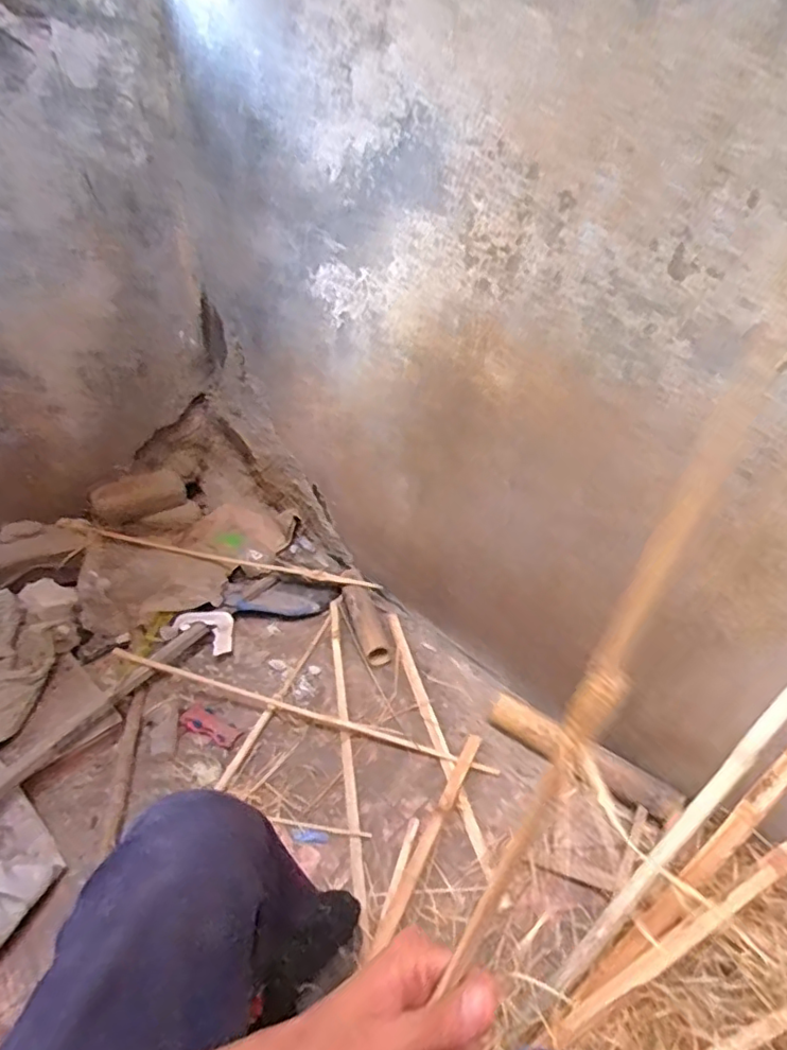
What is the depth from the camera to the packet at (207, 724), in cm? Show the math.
Edges: (181, 712), (237, 740)
Physical size parallel to the image plane ≈ 11.5 cm
Size in pixels = √((237 − 181)² + (740 − 712)²) = 63 px
Focal length ≈ 620 px
Distance from the camera = focal length × physical size / size in pixels = 620 × 11.5 / 63 = 113.2 cm
